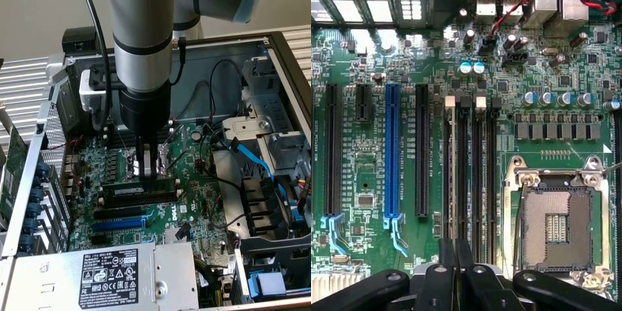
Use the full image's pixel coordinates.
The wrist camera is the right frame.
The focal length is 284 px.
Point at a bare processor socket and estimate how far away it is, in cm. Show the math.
Location: (557, 217)
Edge pixels: (505, 216), (607, 216)
Apparent size = 607 - 505 = 102 px
Physical size ≈ 7.5 cm
Distance from the camera = focal length * physical size / apparent size = 284 * 7.5 / 102 = 20.9 cm
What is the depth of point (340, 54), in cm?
20.2
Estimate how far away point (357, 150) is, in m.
0.200
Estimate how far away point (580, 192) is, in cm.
20.1
